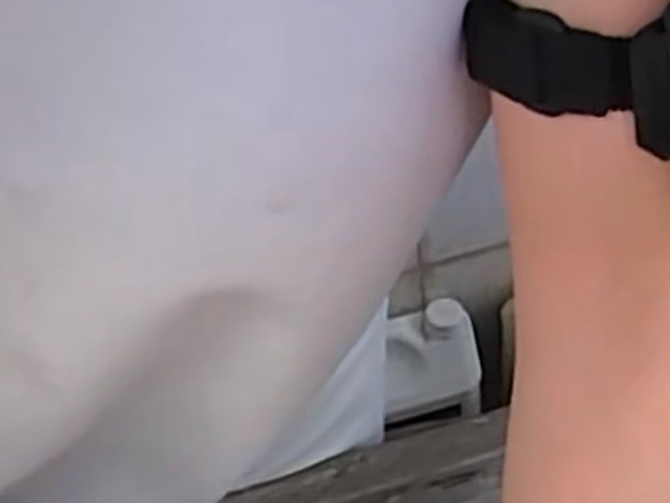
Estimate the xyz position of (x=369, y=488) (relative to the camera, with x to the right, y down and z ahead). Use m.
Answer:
(0.020, 0.120, 0.524)

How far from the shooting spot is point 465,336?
3.899ft

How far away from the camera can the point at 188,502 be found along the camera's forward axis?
0.438 metres

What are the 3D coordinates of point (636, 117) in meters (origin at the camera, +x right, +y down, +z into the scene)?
(0.073, -0.033, 0.238)

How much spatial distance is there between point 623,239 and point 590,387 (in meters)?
0.046

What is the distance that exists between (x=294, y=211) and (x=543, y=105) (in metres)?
0.071

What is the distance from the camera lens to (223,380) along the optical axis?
1.120 ft

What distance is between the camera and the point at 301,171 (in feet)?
0.868

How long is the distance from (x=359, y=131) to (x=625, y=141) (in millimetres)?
69

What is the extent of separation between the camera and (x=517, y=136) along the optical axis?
27.8cm

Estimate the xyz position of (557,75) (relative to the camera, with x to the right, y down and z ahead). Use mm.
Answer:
(55, -44, 245)

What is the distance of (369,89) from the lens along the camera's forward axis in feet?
0.838

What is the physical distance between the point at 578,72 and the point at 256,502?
34.5 centimetres

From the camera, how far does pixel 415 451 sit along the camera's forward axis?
1.732 feet

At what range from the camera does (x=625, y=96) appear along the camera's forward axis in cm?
23.7

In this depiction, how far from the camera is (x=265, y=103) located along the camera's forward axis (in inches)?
9.58
